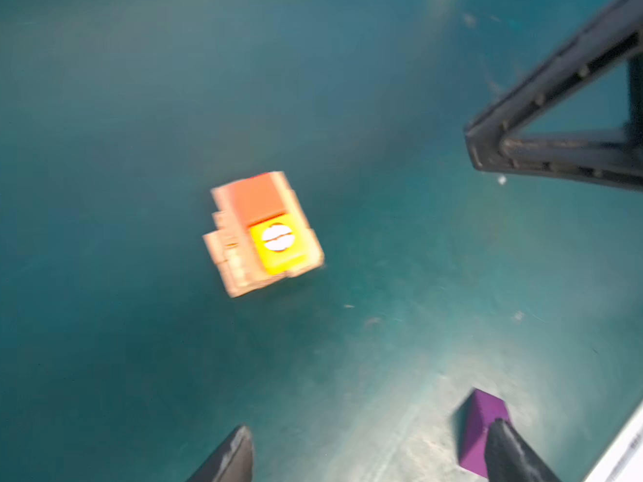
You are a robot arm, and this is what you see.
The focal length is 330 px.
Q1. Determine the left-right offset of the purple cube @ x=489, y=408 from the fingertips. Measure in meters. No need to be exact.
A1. 0.10 m to the right

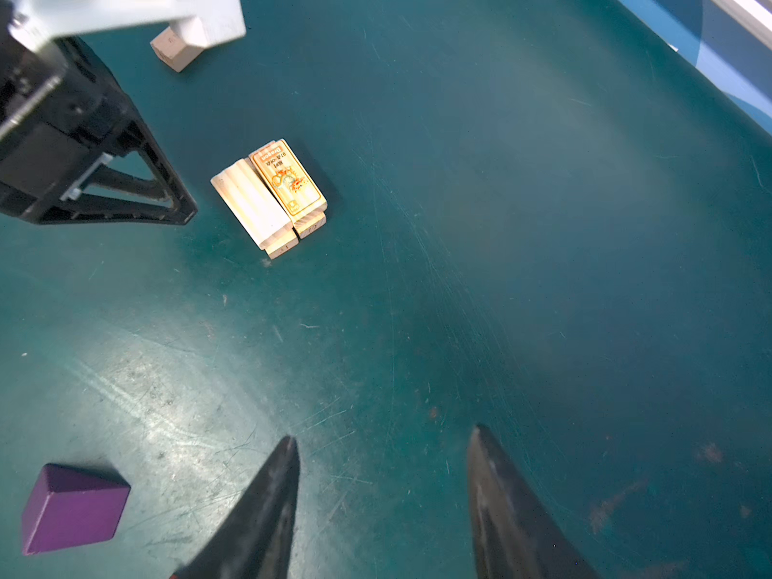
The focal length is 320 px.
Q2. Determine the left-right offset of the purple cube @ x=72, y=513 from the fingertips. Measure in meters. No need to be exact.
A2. 0.17 m to the left

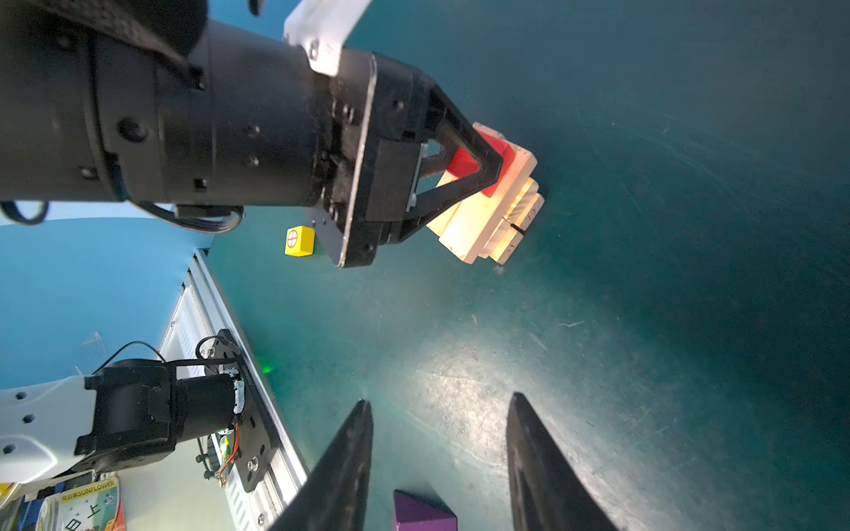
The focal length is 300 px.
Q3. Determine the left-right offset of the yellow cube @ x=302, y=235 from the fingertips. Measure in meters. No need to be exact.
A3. 0.14 m to the left

